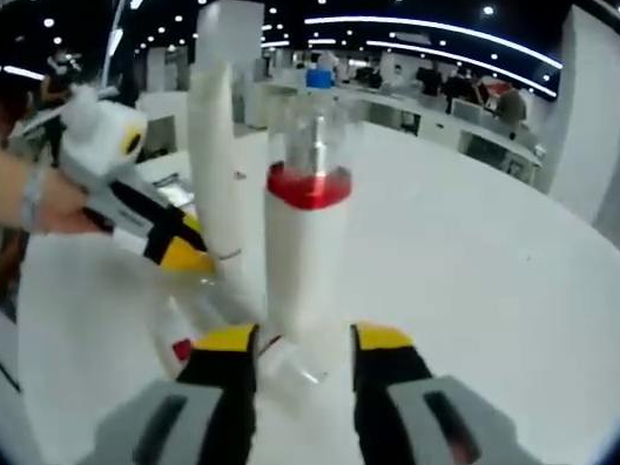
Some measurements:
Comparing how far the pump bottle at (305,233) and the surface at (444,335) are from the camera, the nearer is the pump bottle at (305,233).
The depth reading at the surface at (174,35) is 307 cm.
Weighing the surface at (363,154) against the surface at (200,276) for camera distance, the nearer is the surface at (200,276).
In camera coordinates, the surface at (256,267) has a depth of 25 cm.
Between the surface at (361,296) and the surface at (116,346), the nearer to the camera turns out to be the surface at (116,346).
